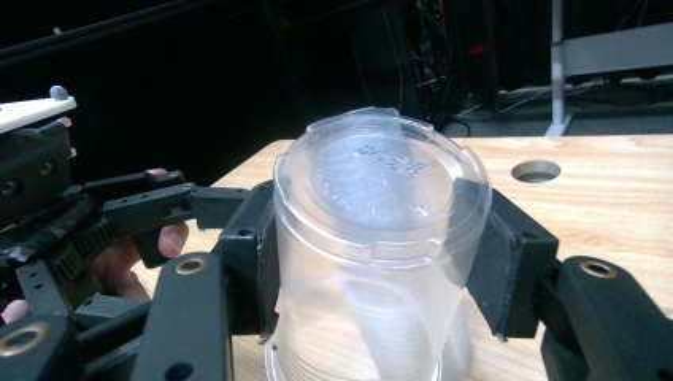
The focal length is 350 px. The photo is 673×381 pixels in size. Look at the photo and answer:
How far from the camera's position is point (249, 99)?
1392mm

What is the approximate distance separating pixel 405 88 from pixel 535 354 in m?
1.553

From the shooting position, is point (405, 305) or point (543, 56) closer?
point (405, 305)

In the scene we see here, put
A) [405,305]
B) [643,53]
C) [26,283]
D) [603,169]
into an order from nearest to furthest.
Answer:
1. [405,305]
2. [26,283]
3. [603,169]
4. [643,53]

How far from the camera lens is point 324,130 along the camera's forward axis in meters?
0.090

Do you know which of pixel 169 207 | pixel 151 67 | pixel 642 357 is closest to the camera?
pixel 642 357

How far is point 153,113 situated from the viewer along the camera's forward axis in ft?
3.642

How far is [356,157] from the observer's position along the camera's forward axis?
84 millimetres

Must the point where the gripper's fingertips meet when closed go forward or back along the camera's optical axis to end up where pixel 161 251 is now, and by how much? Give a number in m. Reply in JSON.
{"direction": "forward", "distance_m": 0.087}

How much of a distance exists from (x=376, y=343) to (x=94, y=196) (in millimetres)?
187

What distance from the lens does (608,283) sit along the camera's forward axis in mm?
62

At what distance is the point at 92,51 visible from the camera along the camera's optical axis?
3.238 ft

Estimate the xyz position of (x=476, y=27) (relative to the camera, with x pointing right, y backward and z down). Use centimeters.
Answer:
(76.0, -185.1, -87.6)

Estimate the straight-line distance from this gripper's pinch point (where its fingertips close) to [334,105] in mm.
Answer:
1644

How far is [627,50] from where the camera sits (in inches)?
51.73

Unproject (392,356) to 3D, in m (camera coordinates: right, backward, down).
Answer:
(0.013, -0.079, 0.038)

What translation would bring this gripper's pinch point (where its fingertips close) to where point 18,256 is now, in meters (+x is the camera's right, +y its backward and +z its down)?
(-0.146, -0.035, 0.022)

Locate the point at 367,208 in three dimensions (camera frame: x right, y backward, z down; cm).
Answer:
(0.7, -7.2, 0.4)

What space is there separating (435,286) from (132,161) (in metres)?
1.197

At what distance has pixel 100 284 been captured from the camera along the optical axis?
0.629ft

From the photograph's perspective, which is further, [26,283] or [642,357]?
[26,283]

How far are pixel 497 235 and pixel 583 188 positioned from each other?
346mm

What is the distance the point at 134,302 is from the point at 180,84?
121.2 cm

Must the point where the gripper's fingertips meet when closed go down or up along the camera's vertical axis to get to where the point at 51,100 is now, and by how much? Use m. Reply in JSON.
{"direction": "up", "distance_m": 0.049}

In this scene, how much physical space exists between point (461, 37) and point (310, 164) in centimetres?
214.2

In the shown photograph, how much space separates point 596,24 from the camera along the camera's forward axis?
1.459 m

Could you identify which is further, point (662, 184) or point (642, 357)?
point (662, 184)
